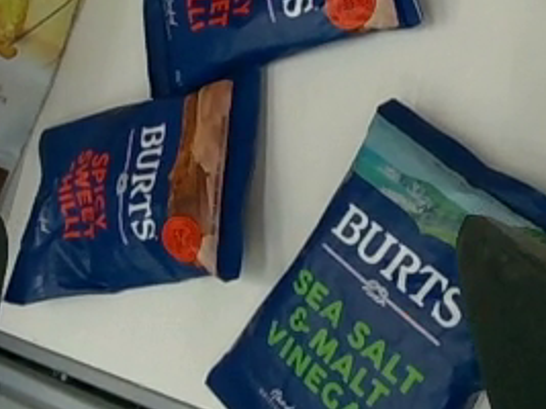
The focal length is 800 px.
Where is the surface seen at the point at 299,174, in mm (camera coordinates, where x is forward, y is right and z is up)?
(477, 15, 18)

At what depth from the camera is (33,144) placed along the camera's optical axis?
1.980 ft

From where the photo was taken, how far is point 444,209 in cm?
39.4

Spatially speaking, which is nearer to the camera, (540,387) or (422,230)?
(540,387)

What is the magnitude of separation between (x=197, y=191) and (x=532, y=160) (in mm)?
189

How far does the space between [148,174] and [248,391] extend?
14.4 cm

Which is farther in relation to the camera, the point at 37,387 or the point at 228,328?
the point at 37,387

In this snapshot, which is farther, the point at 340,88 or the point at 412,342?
the point at 340,88

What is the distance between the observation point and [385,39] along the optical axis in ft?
1.520

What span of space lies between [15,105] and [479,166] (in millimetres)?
350

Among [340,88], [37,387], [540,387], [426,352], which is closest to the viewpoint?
[540,387]

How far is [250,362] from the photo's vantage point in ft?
1.467

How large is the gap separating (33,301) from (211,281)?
134 millimetres

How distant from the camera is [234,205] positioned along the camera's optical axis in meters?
0.471

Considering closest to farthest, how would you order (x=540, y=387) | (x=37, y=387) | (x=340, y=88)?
(x=540, y=387)
(x=340, y=88)
(x=37, y=387)

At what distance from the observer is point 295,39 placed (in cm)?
47.2

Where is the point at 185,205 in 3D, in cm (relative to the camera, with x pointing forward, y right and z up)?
(47.6, -5.2, 0.0)

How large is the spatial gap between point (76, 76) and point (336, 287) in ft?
0.952

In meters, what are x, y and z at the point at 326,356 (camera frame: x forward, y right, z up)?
(0.416, 0.026, -0.076)

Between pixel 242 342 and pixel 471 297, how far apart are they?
0.321 meters

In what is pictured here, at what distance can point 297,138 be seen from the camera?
48.2 centimetres

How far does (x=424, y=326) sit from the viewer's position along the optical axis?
1.276 feet

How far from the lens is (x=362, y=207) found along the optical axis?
0.413 meters
